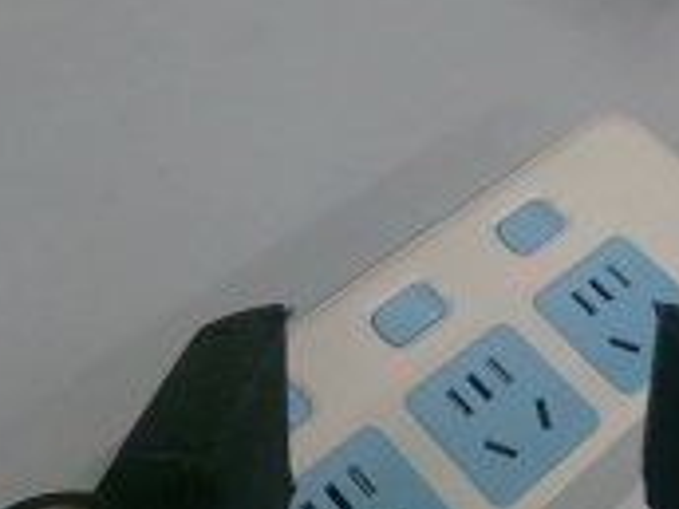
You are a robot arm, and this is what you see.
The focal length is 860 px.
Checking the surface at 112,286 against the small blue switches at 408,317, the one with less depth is the small blue switches at 408,317.
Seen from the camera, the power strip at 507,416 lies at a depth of 0.195 metres.
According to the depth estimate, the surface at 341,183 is 0.266 metres from the camera.
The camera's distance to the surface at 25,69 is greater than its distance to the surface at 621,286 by 0.074 metres.
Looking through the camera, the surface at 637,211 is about 0.226 metres away.
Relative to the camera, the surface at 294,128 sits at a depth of 0.277 metres.
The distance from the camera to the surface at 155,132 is 0.275 metres.
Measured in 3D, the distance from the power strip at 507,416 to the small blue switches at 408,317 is 0.034 metres.
